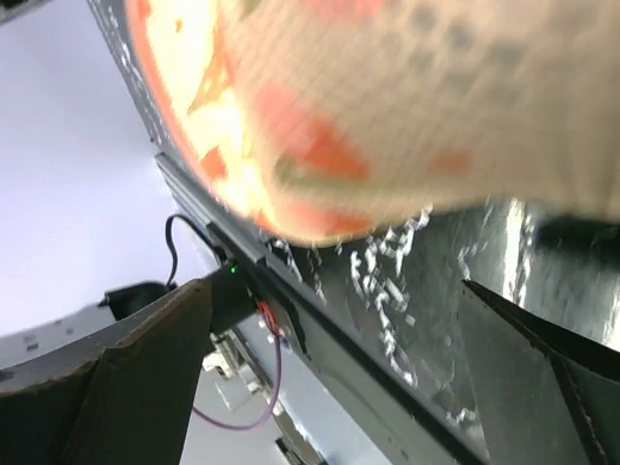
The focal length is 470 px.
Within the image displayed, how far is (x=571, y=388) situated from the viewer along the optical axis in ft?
0.246

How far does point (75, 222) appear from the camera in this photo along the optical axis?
705 millimetres

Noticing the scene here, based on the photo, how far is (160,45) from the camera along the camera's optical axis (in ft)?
0.643

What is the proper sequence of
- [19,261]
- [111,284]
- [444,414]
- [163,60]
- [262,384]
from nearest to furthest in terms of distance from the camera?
[163,60], [444,414], [19,261], [111,284], [262,384]

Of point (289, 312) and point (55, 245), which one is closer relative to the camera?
point (289, 312)

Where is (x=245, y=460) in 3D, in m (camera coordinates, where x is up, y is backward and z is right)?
(-1.099, -2.260, -0.312)

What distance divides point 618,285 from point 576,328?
2.6 centimetres

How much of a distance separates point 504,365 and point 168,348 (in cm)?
8.0

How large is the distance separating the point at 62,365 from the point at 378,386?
28.1 cm

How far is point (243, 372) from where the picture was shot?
106.9cm

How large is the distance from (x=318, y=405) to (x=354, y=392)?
0.208m

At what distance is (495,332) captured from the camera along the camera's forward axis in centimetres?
11.1

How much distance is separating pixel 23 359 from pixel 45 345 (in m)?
0.019

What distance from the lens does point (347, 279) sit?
28.3 centimetres

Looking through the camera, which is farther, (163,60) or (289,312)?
(289,312)

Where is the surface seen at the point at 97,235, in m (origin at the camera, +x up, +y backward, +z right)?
(-0.004, -0.731, -0.325)

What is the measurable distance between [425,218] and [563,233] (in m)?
0.061

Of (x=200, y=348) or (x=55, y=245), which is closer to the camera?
(x=200, y=348)

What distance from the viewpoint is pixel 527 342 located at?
9.3 centimetres

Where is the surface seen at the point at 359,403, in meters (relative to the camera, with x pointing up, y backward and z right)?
(-0.147, -0.400, 0.043)

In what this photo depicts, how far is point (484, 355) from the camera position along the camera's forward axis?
0.120 m

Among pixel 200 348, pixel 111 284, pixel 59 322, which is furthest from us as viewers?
pixel 111 284

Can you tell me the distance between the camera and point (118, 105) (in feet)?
2.138
